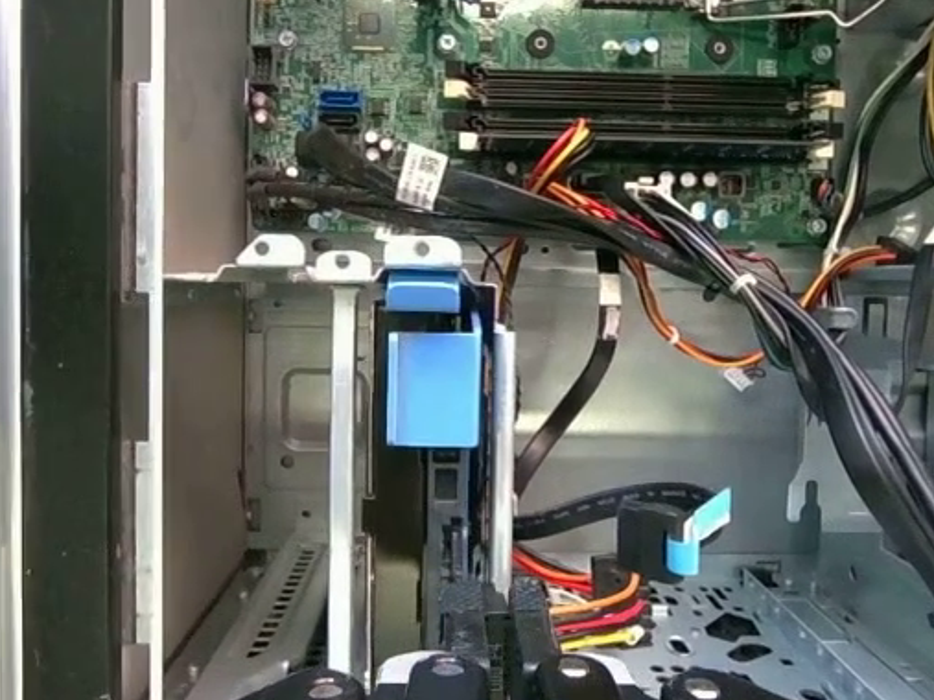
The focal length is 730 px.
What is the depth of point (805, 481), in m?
0.27
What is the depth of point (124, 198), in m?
0.15
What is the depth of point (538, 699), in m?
0.11
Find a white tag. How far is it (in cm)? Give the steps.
Location: (424, 175)
Opposite edges: (411, 205), (428, 150)
Size in pixels = sqrt((428 - 411)**2 + (205 - 150)**2) = 58 px
Physical size ~ 1.9 cm
Distance = focal length * physical size / size in pixels = 730 * 1.9 / 58 = 23.9 cm
